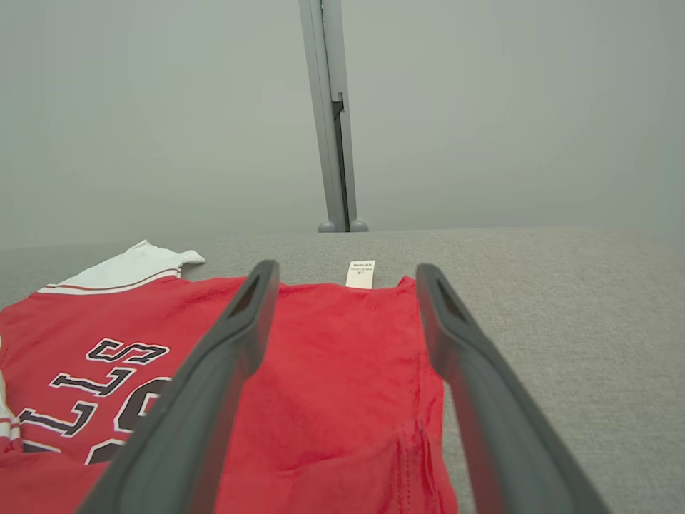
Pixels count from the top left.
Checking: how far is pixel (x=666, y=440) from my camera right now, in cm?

18.8

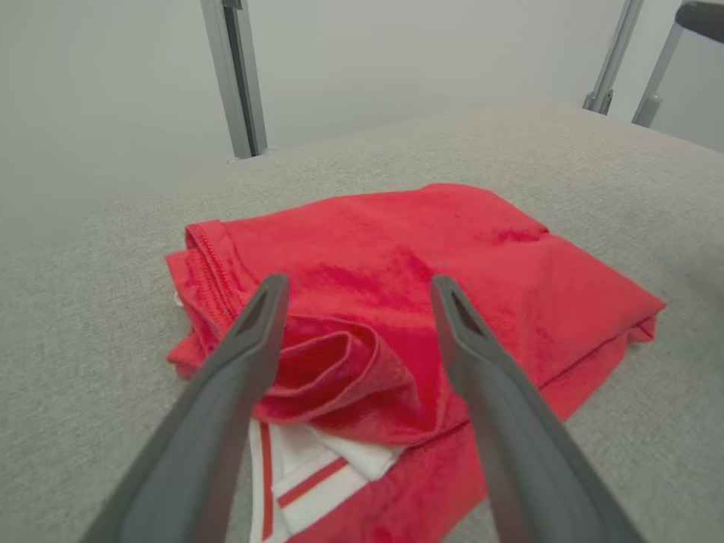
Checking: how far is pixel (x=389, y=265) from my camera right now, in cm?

18.2

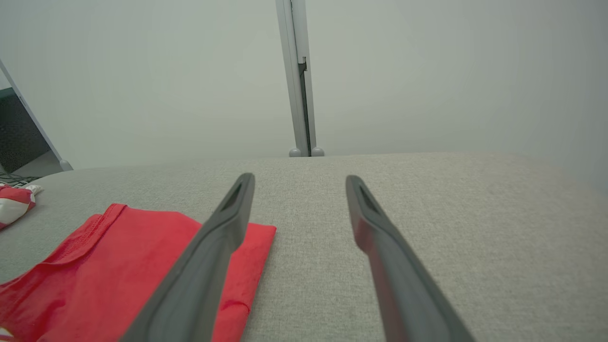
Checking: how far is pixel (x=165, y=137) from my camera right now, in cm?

78.0

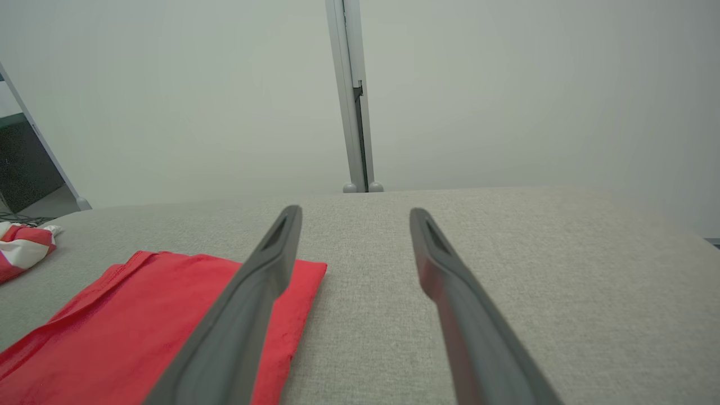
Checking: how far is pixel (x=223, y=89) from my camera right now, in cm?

67.4

